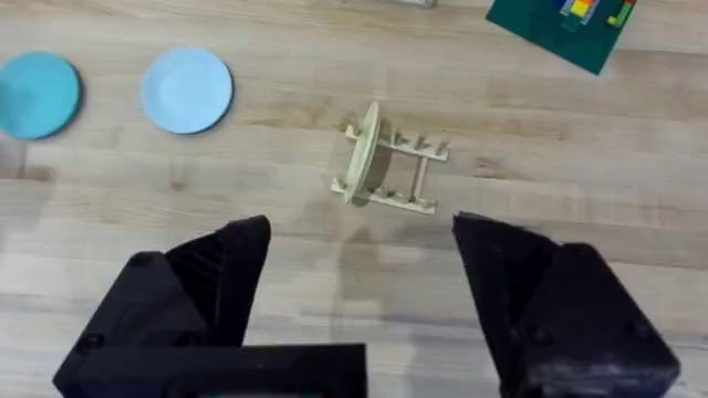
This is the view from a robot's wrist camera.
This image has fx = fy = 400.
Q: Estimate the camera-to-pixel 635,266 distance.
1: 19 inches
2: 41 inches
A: 1
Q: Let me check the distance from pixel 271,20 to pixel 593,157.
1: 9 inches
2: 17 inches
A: 2
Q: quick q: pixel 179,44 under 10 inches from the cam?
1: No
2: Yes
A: 1
